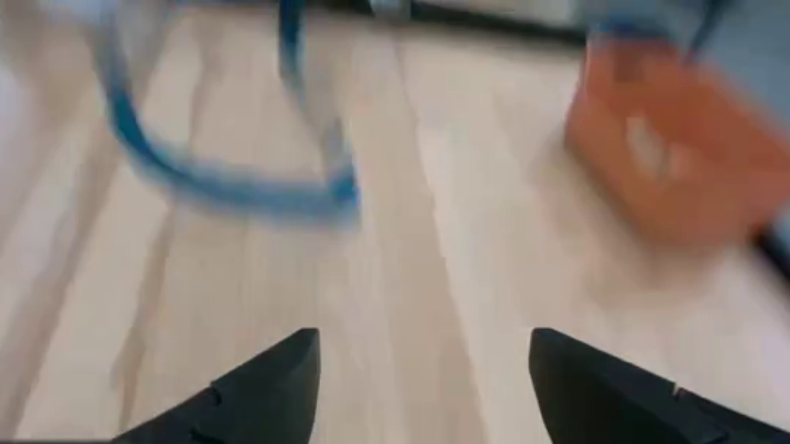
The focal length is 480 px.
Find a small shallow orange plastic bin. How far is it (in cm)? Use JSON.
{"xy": [701, 190], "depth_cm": 34.3}
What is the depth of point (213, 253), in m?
0.303
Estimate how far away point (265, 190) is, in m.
0.348
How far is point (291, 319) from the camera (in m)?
0.283
